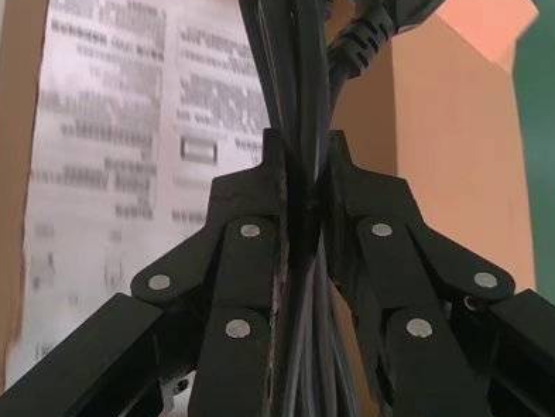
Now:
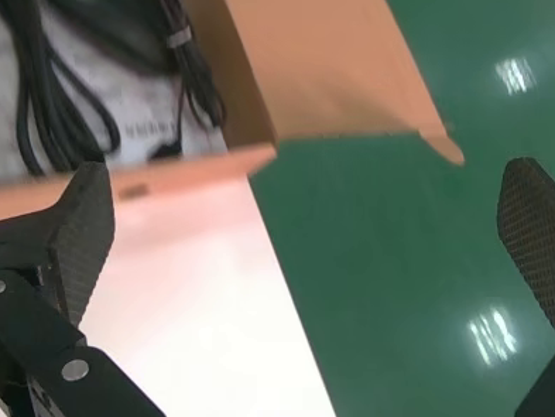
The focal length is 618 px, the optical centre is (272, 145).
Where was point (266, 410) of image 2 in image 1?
out of view
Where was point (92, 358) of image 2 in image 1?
on the gripper
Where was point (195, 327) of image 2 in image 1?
out of view
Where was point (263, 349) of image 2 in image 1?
out of view
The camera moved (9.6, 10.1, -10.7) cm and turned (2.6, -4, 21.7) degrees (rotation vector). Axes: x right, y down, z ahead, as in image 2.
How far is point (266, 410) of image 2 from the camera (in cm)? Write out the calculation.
Match in image 1: out of view, so can't triangulate
Depth ≈ 37.9 cm
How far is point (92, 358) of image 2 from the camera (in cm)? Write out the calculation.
Match in image 1: it moves with the camera, so can't triangulate
Depth ≈ 8.3 cm
